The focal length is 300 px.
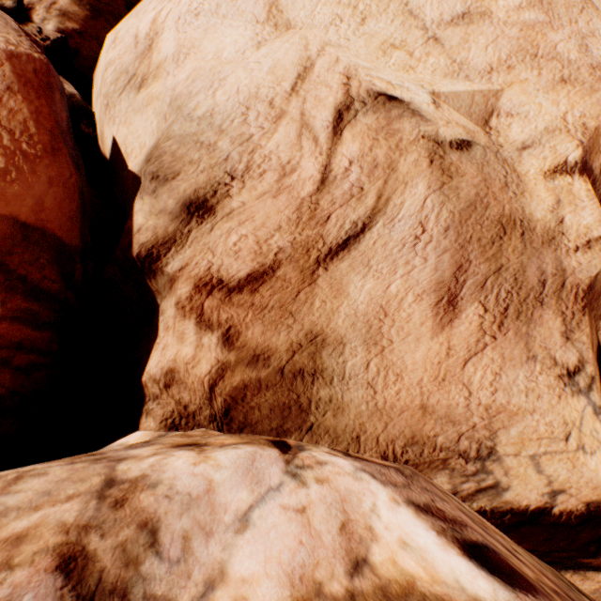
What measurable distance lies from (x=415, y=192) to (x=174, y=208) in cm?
263

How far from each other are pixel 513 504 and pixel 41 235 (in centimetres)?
569

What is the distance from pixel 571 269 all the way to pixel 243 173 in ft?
12.9

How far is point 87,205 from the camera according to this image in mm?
3730

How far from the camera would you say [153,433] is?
376cm

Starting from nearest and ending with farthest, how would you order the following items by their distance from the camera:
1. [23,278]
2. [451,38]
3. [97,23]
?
[23,278]
[451,38]
[97,23]

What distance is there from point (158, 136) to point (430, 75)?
3703 mm

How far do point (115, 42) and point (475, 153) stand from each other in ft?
17.6

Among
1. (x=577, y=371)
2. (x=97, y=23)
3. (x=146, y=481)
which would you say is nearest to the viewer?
(x=146, y=481)

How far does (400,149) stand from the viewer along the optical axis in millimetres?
3154

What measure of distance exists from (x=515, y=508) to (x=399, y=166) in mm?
3853

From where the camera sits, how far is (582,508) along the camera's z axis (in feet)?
10.3

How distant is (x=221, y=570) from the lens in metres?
1.82

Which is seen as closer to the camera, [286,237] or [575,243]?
[286,237]

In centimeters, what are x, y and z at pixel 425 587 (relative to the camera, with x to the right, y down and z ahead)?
(80, 184, 193)

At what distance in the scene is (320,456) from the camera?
9.31 ft

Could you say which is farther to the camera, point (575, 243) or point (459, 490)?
point (575, 243)

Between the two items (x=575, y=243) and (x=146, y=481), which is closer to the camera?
(x=146, y=481)

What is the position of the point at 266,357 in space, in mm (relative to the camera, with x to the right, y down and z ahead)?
(-368, 611, 3230)

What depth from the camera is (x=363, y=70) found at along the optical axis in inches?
135

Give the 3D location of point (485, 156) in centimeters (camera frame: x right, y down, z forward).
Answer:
(218, -169, 353)

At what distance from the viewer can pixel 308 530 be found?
2.04 m

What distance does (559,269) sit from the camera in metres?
3.43
